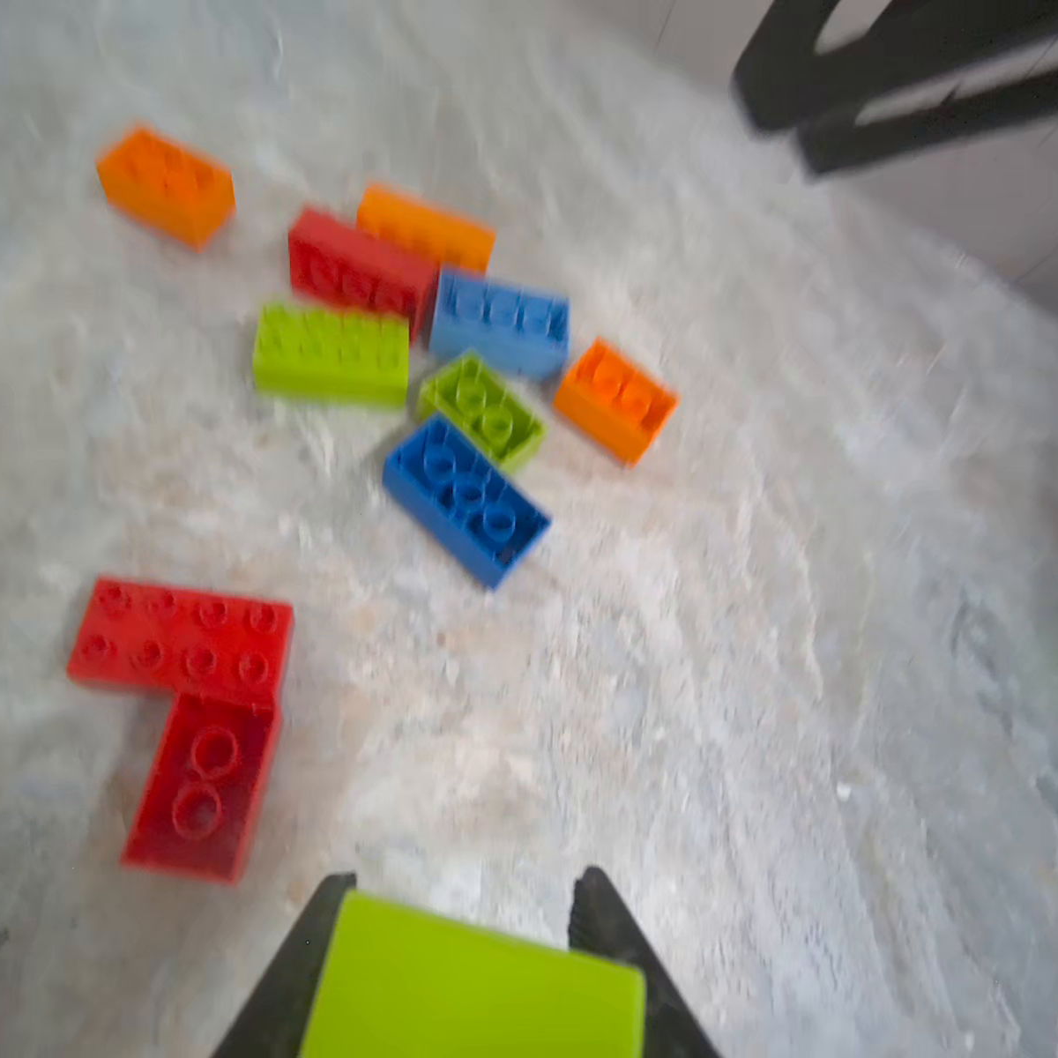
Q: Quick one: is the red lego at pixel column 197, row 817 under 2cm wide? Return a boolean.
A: false
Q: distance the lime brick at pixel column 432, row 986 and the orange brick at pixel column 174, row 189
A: 29.6cm
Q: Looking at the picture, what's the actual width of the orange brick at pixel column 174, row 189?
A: 3.5cm
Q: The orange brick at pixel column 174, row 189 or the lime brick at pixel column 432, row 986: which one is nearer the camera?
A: the lime brick
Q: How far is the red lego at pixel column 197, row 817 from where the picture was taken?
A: 16.9cm
